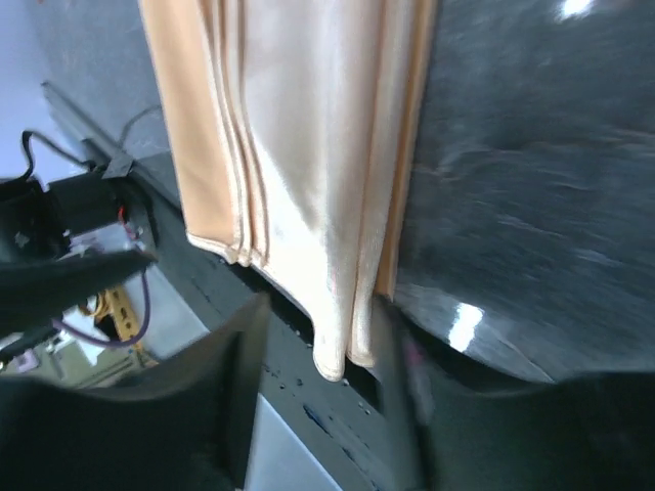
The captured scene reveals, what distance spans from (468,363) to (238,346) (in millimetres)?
53

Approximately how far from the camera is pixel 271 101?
167mm

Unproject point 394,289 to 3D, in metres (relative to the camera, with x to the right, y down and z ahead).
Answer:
(0.028, 0.018, 0.162)

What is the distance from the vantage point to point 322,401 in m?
0.255

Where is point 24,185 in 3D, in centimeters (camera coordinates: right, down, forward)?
(-28.7, -5.8, 37.6)

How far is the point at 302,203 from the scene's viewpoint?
180 mm

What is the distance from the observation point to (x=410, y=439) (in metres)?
0.089

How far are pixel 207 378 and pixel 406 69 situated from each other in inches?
3.92

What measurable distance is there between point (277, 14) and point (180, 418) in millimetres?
141

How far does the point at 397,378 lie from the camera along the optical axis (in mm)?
104

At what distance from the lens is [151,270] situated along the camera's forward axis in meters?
0.494

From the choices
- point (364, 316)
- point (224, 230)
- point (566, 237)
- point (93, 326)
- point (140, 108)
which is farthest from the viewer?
point (93, 326)

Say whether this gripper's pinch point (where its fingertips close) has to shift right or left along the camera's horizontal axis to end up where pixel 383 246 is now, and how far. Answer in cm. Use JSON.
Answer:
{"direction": "right", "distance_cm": 2.4}

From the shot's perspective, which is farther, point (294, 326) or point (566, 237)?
point (294, 326)

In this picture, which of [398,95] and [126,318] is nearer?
[398,95]

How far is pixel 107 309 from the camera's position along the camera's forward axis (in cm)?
80.0

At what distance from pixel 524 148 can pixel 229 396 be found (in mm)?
94

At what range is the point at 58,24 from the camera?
1.290 ft

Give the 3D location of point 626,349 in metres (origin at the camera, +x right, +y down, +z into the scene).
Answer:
(0.077, 0.026, 0.101)

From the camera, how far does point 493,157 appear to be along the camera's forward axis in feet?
0.356

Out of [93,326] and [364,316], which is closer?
[364,316]

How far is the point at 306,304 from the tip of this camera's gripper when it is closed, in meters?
0.069

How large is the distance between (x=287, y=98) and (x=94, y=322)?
33.74 inches

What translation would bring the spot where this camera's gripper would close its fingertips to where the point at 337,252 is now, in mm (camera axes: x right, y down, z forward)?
(7, -18, 12)

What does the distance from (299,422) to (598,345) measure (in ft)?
0.781

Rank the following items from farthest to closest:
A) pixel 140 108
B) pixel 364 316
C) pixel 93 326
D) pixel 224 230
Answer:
pixel 93 326 → pixel 140 108 → pixel 224 230 → pixel 364 316

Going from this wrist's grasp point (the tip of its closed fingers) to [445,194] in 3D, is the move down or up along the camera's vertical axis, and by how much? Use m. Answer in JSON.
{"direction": "up", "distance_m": 0.037}
